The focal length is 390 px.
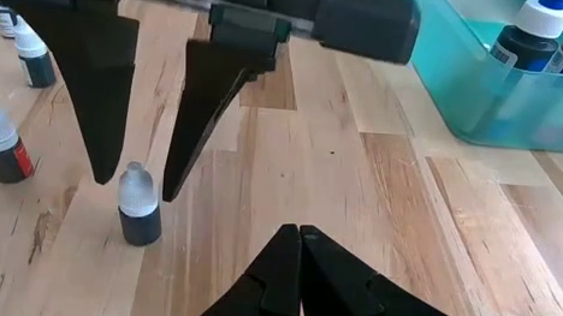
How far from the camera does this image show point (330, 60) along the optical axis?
1.178ft

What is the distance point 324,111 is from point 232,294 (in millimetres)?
245

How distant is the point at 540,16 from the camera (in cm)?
24.3

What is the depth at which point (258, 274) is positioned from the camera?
0.073 m

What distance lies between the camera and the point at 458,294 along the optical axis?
200 mm

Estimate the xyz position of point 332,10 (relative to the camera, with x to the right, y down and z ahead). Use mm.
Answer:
(16, -46, 125)

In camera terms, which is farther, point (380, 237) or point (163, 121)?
point (163, 121)

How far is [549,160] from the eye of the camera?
0.299 metres

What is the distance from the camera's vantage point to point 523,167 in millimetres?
288

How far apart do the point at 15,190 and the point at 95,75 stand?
0.104m

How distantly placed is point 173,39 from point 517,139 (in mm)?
289

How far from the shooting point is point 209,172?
9.22 inches

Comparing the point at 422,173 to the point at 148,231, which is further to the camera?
the point at 422,173

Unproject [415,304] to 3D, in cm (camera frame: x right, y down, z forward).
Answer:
(2.1, 2.3, 6.3)

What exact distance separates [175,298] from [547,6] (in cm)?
26.9

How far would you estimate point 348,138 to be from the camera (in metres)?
0.280

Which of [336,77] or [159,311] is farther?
[336,77]

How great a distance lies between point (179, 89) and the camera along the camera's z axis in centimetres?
29.3

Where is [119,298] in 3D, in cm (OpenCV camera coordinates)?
(-7.3, 6.3, 16.8)

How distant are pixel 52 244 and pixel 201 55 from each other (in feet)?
0.405

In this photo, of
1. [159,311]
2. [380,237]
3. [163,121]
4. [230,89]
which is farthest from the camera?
[163,121]

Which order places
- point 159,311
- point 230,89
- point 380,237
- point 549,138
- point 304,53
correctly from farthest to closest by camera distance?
point 304,53
point 549,138
point 380,237
point 159,311
point 230,89

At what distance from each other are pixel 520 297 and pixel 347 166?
0.118m
